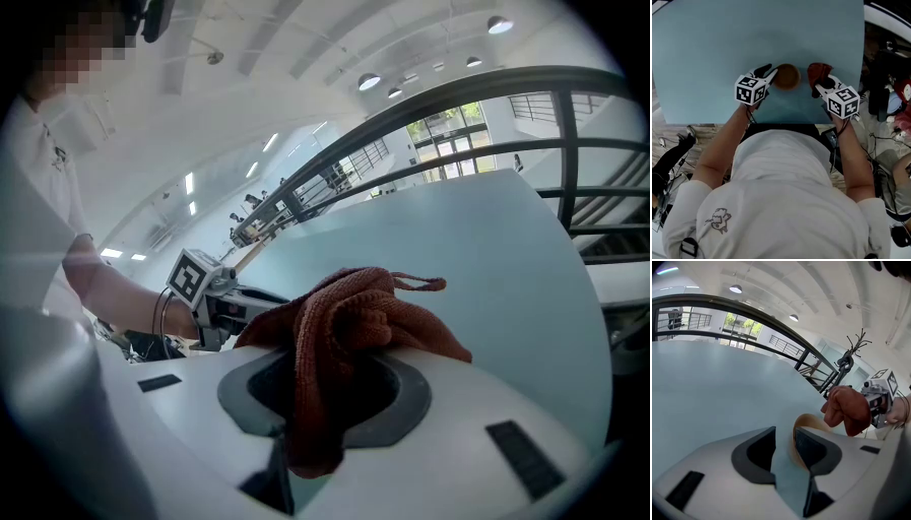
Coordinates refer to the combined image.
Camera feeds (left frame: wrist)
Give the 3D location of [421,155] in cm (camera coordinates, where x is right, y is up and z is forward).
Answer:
(402.4, 437.9, 495.5)

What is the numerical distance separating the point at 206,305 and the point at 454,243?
0.403 metres

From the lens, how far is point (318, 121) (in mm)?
3215

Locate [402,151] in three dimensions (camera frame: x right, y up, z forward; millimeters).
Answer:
(3193, 4492, 5066)

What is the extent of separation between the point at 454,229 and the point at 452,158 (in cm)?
35.5

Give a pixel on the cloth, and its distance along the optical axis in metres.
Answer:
(345, 316), 0.082 metres

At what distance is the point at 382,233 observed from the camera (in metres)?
0.352

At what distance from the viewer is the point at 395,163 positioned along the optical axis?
541.0 cm

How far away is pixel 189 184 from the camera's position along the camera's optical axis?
9.181 feet

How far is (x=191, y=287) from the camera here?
18.7cm

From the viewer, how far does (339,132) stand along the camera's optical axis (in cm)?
417.0

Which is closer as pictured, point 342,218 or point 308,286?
point 308,286

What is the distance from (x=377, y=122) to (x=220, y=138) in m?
2.845

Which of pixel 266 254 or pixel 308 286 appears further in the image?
pixel 266 254

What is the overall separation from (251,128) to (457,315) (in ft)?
11.721

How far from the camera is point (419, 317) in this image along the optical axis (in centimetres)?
8.4

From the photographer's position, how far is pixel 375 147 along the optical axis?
4.796 meters

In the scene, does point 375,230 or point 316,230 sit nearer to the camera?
point 375,230
